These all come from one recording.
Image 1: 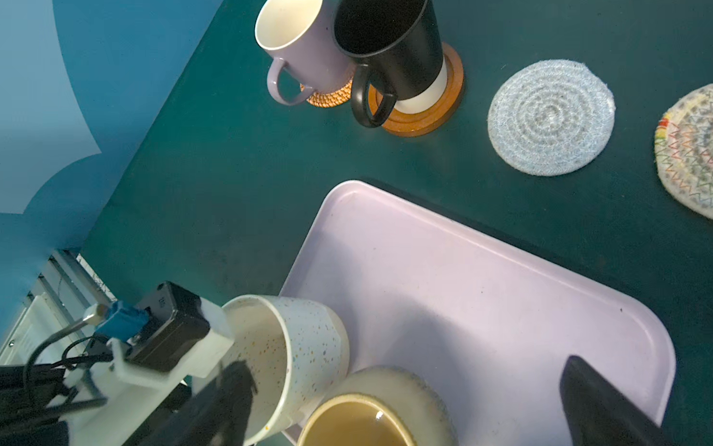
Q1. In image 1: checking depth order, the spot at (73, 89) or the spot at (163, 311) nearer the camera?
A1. The spot at (163, 311).

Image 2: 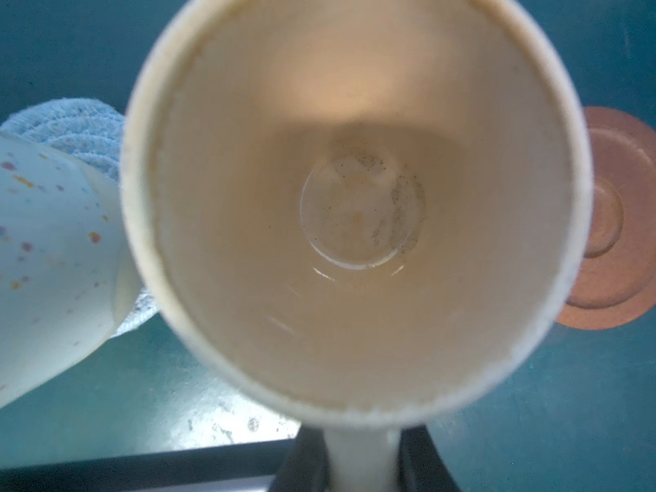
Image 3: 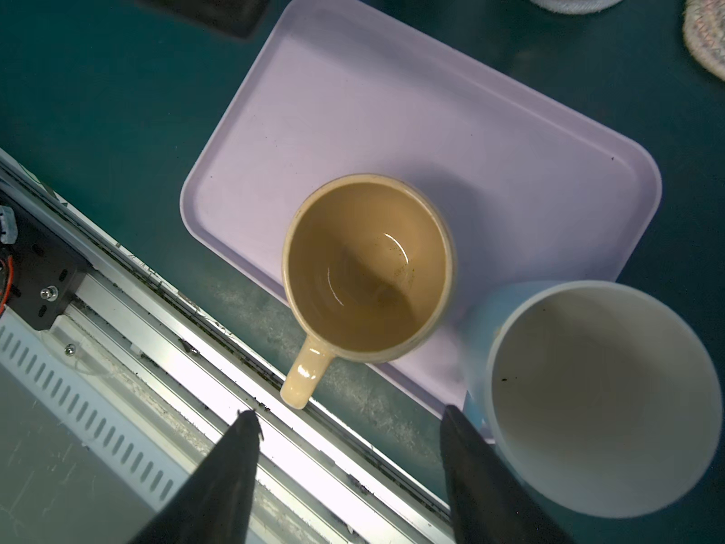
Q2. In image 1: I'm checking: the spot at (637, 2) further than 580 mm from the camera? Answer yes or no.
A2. No.

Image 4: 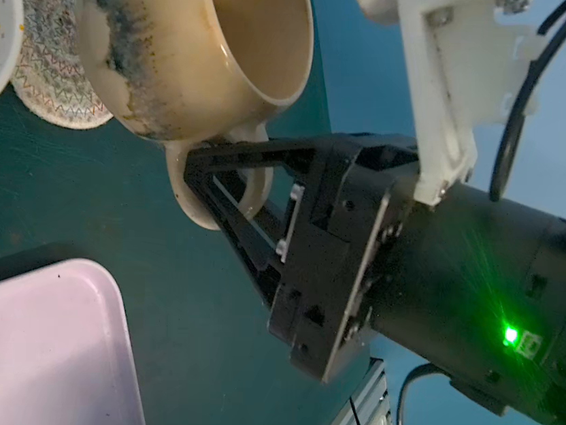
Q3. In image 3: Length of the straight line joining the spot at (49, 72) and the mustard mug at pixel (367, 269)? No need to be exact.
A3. ~361 mm.

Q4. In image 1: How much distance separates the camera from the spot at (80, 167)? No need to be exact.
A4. ~563 mm.

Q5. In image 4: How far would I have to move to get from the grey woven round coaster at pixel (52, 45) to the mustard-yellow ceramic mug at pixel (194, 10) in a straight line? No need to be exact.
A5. ~141 mm.

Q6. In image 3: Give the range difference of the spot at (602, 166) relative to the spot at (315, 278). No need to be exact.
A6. ~48 mm.

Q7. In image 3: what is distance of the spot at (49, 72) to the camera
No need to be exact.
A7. ~267 mm.

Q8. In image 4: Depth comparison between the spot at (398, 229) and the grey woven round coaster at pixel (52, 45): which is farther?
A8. The grey woven round coaster at pixel (52, 45).

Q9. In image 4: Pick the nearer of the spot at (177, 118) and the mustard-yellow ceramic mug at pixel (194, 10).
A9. The mustard-yellow ceramic mug at pixel (194, 10).

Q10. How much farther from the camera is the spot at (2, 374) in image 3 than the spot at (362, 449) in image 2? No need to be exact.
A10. 198 mm.

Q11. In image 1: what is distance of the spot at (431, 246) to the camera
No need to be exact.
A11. ~295 mm.

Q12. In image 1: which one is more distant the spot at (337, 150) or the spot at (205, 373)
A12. The spot at (337, 150).

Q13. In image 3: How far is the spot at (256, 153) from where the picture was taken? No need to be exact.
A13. ~247 mm.

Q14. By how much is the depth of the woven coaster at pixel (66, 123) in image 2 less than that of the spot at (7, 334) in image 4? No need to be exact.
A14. 84 mm.

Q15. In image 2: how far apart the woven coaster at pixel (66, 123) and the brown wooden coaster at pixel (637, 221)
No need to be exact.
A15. ~288 mm.

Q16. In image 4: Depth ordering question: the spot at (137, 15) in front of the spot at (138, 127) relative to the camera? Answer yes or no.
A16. Yes.

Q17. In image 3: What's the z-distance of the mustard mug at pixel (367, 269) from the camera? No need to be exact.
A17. ~229 mm.

